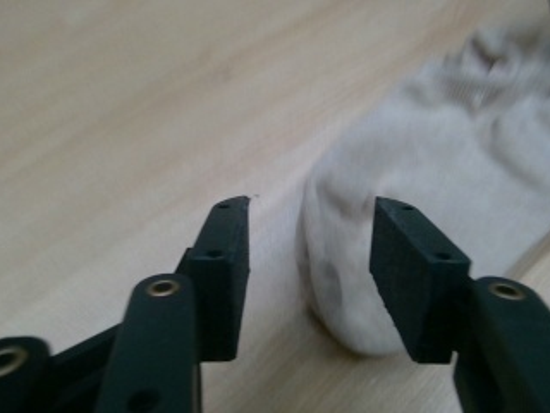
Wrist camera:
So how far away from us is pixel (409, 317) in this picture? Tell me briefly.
Roughly 7.8 cm.

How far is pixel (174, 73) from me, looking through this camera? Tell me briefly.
19.5 cm from the camera.

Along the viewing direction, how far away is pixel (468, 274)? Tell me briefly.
Roughly 7.0 cm from the viewpoint.

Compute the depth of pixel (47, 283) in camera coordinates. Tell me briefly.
Roughly 14.0 cm.

